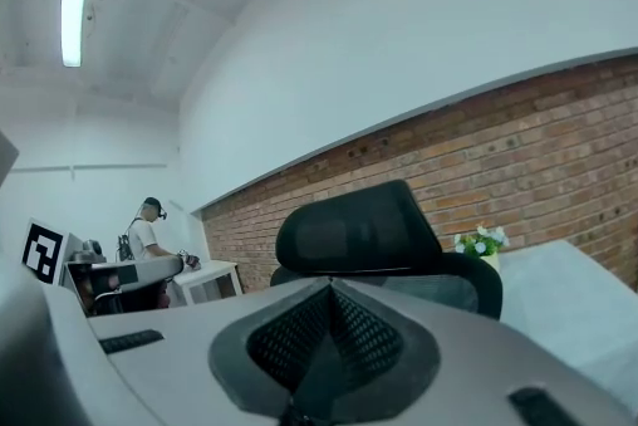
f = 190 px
(1) What's the depth of the headrest near column 371, row 229 in this frame in mm?
Solution: 323
(2) How wide is the headrest near column 371, row 229 from the gripper's point of view in mm?
Solution: 157
